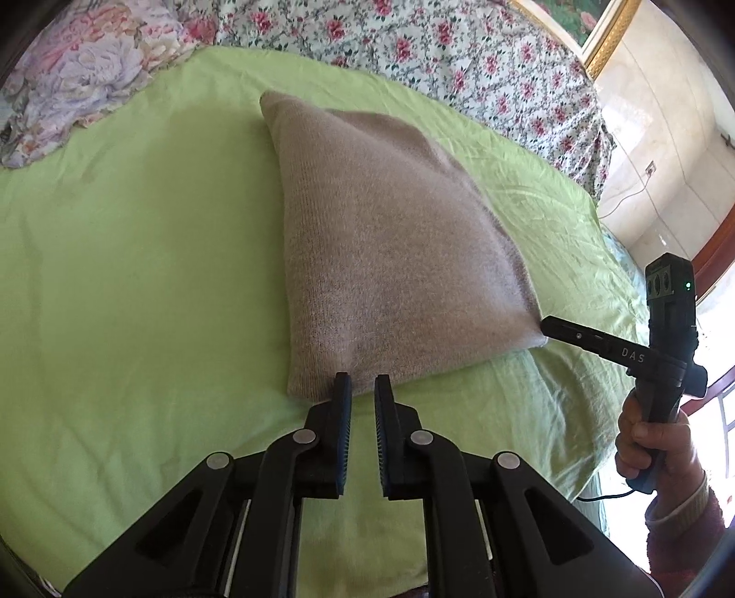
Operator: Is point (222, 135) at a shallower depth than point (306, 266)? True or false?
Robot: False.
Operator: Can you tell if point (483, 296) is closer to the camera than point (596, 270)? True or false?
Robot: True.
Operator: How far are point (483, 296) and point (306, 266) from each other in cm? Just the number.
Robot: 12.7
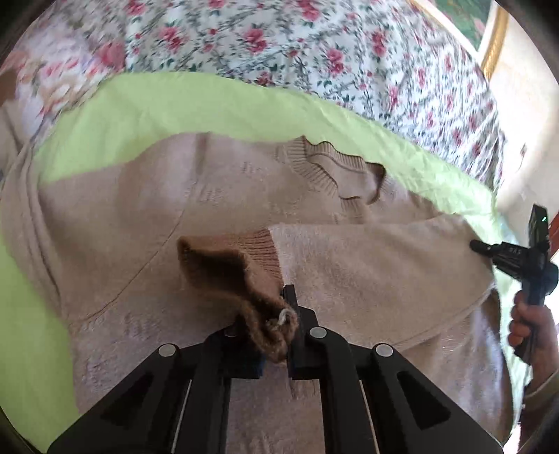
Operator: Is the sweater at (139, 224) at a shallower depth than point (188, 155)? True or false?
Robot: True.
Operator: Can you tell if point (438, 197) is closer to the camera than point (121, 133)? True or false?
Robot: False.
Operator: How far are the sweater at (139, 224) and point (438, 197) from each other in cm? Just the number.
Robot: 50.3
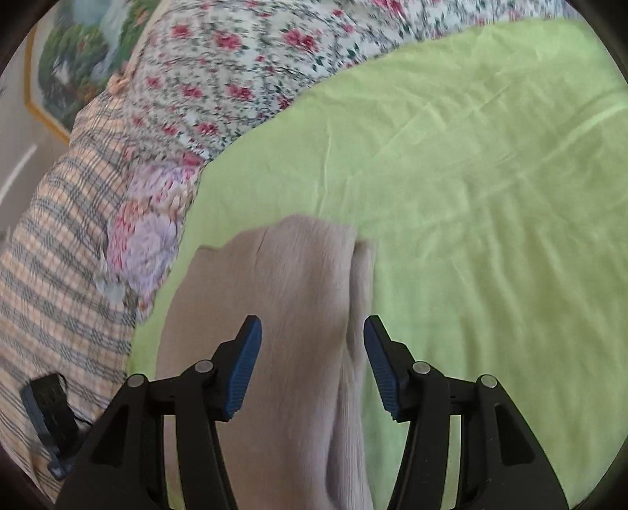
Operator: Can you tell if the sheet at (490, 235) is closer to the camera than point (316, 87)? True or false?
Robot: True.
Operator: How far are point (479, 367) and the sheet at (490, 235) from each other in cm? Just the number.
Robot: 9.0
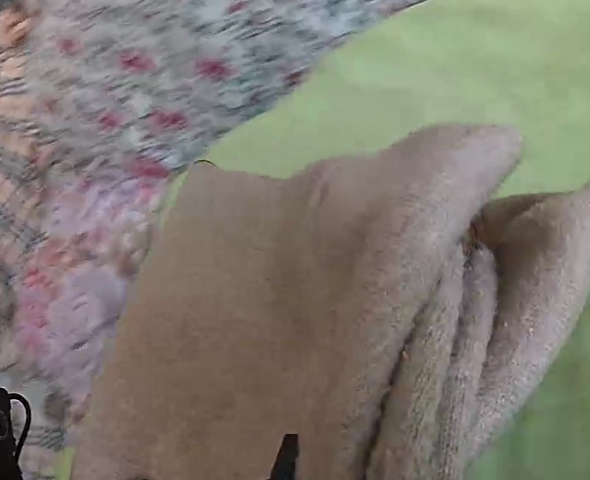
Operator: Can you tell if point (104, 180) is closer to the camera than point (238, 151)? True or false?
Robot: False.
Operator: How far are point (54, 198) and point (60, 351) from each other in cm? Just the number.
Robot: 26.3
